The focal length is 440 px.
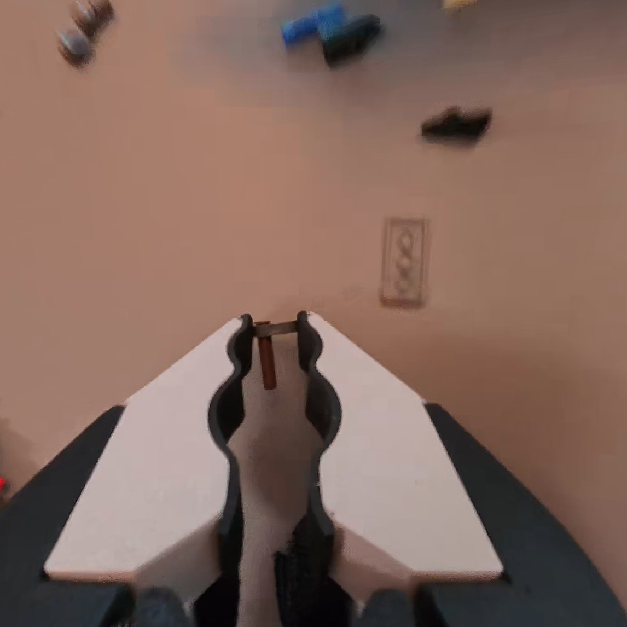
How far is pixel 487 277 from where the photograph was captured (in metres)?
0.18

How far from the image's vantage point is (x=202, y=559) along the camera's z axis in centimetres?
6.4

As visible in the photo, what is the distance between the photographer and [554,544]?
0.07m

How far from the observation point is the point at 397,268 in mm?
176

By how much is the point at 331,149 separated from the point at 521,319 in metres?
0.10

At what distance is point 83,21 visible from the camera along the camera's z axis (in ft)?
0.60

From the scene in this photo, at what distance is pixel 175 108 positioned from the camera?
18.5 centimetres

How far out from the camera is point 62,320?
0.555 feet

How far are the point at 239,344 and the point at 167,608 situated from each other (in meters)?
0.07

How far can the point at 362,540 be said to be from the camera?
0.210ft

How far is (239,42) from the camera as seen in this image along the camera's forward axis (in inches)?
7.47

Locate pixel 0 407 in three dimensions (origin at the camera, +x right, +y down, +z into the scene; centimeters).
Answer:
(-12.5, 3.8, 16.2)

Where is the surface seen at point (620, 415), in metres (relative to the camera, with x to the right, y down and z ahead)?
(0.112, 0.039, 0.169)

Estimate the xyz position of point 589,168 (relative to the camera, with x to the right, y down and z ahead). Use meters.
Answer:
(0.103, -0.053, 0.185)

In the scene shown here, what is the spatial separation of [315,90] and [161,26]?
6.9 cm
